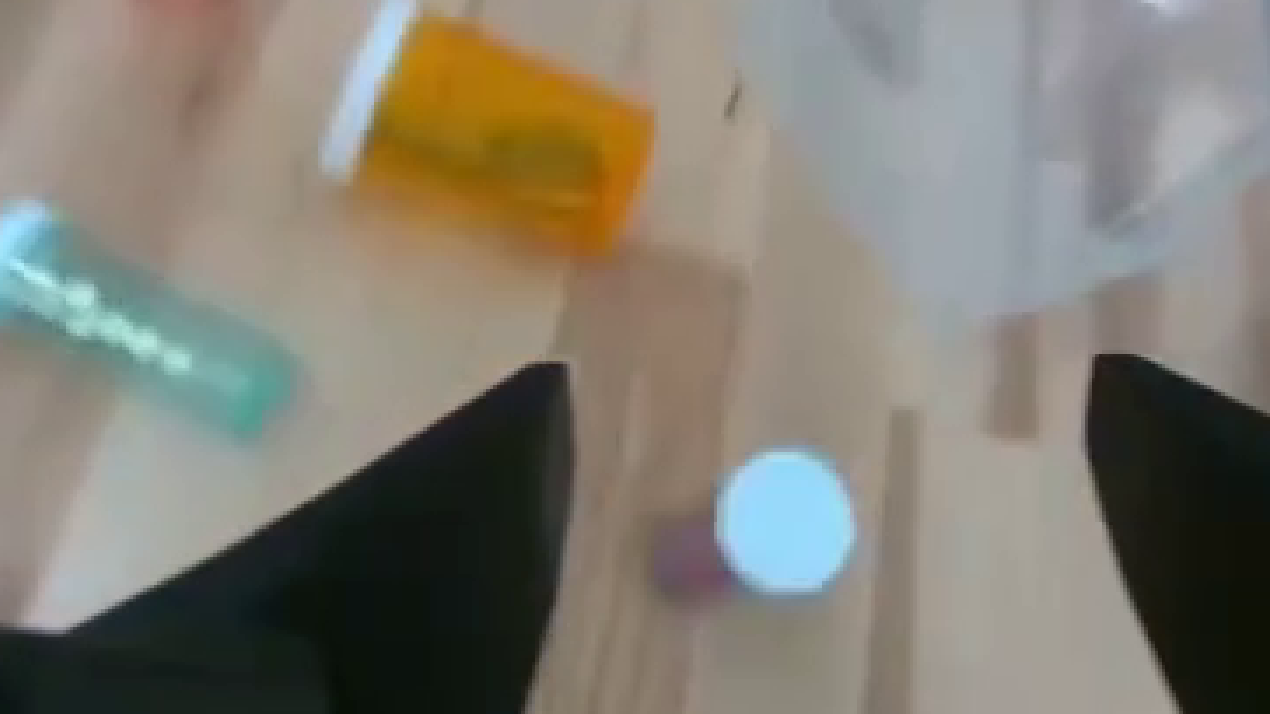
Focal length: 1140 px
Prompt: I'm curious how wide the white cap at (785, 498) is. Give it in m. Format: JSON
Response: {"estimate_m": 0.026}

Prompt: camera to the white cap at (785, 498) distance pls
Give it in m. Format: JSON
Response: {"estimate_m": 0.214}

